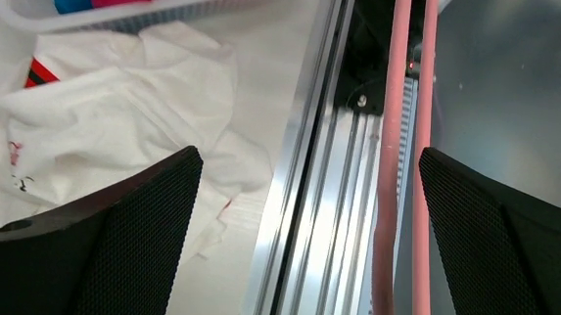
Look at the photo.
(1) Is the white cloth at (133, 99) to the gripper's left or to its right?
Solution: left
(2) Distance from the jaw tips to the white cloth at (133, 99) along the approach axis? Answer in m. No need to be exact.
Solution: 0.14 m
